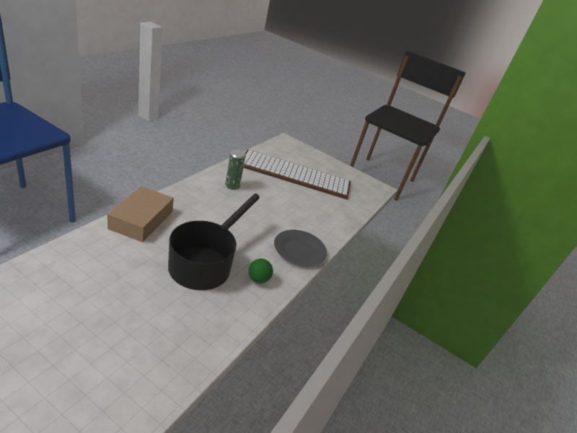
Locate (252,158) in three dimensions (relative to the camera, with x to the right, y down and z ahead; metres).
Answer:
(-0.141, -0.225, 1.651)

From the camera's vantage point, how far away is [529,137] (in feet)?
4.70

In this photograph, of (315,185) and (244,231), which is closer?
(244,231)

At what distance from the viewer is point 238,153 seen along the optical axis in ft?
4.65

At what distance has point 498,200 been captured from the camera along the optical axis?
1.57 metres

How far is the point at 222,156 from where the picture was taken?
2901 mm

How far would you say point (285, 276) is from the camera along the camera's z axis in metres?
1.19

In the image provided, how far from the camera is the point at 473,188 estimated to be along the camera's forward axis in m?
1.60

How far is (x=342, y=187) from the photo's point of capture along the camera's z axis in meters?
1.64

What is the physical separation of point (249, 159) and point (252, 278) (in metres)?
0.65

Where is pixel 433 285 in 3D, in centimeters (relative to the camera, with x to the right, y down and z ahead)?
(63.3, 30.0, 185.7)

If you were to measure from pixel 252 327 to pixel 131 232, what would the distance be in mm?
430

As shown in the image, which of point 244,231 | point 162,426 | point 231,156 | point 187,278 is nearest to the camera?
point 162,426

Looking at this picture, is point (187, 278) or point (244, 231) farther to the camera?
point (244, 231)

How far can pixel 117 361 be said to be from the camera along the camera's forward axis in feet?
2.89

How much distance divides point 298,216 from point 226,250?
0.35m

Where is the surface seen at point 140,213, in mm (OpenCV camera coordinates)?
(-412, -9, 1185)

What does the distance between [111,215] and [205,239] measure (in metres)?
0.26

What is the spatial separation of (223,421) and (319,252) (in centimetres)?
69.6

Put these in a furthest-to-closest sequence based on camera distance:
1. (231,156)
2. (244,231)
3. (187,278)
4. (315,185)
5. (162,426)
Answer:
(315,185)
(231,156)
(244,231)
(187,278)
(162,426)

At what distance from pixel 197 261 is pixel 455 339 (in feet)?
4.33

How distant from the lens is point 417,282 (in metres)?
1.90
